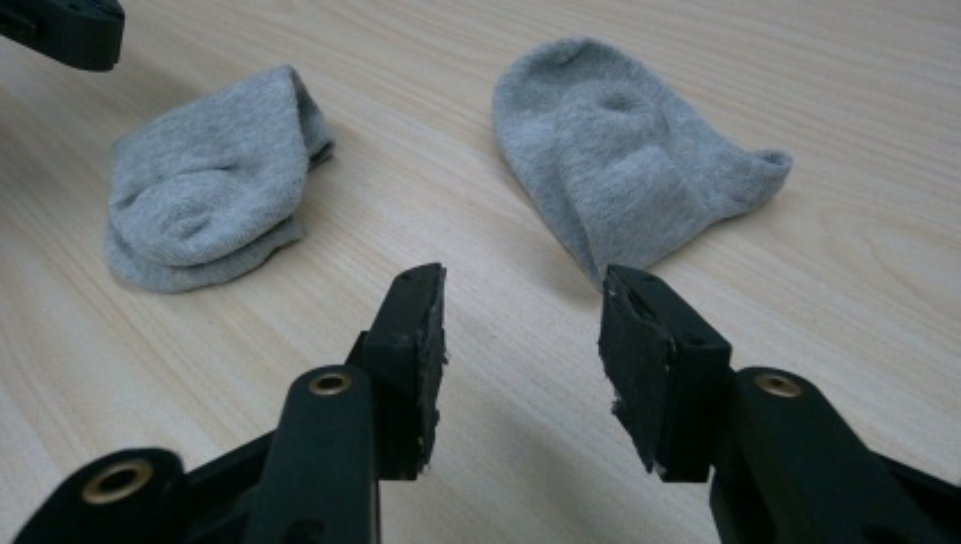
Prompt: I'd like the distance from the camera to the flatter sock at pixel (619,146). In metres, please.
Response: 0.146 m.

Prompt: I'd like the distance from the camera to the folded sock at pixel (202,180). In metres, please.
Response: 0.171 m.

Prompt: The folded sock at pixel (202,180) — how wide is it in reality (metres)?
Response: 0.087 m.

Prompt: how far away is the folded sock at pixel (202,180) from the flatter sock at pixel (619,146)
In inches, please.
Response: 5.5 in.

